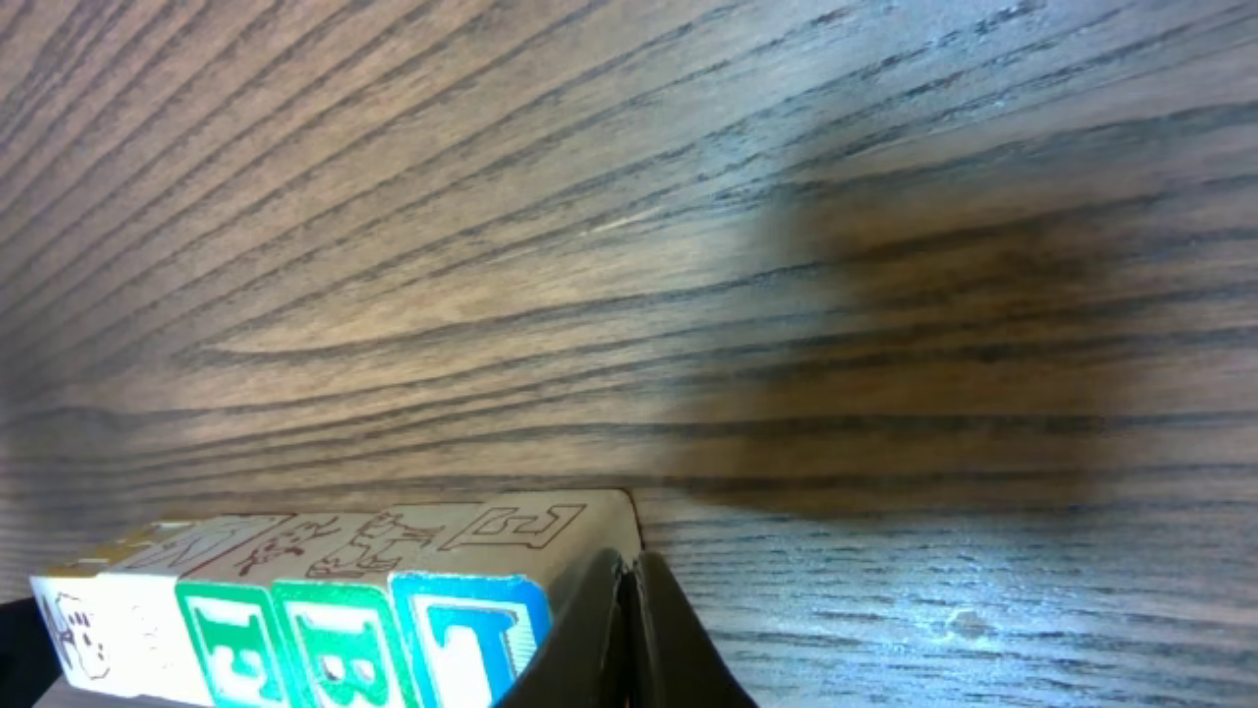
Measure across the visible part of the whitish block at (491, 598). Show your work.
Physical size ≈ 4.2 cm
Edge pixels: (414, 661), (622, 494)
Apparent size = sqrt((622 - 414)^2 + (661 - 494)^2) = 267 px
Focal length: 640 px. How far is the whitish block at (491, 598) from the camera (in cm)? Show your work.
Depth = focal length * physical size / apparent size = 640 * 4.2 / 267 = 10.1 cm
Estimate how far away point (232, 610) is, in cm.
11.8
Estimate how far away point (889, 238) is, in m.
0.088
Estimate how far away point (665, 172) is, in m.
0.099
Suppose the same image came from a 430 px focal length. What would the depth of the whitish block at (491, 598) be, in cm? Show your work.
Depth = focal length * physical size / apparent size = 430 * 4.2 / 267 = 6.8 cm
